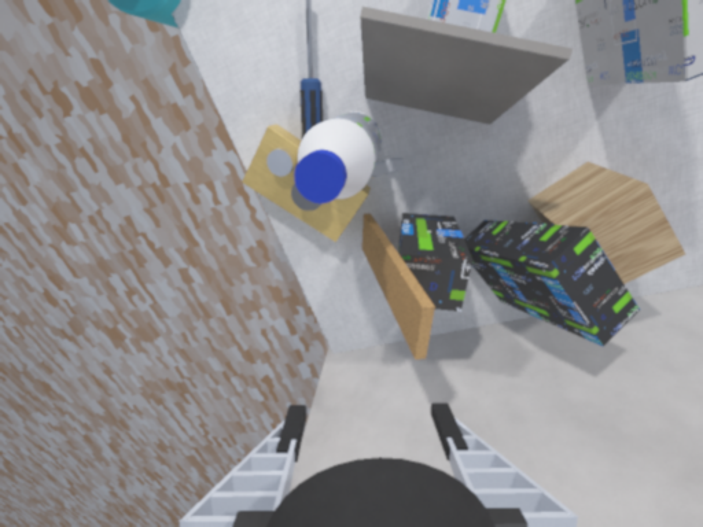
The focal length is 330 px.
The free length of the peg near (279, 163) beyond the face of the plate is 1.2 centimetres.
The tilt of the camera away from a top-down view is 28°.
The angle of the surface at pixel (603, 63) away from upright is 0°.
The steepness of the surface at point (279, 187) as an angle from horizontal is 0°.
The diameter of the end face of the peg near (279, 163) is 2.6 centimetres.
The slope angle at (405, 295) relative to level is 73°.
